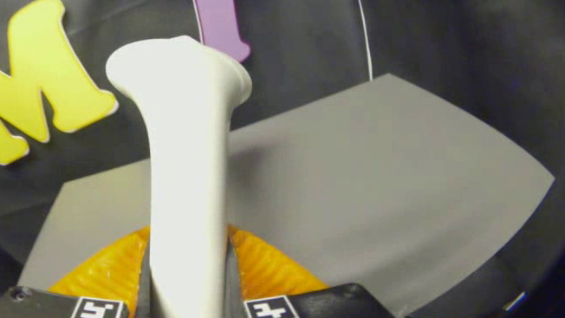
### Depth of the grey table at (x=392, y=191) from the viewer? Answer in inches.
Close to 9.0 in.

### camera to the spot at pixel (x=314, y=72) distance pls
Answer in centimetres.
Roughly 60.7 cm from the viewpoint.

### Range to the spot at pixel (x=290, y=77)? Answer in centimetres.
Looks like 60.0 cm.

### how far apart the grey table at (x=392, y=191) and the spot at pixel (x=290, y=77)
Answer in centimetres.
I get 44.6 cm.

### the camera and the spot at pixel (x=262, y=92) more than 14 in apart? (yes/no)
yes

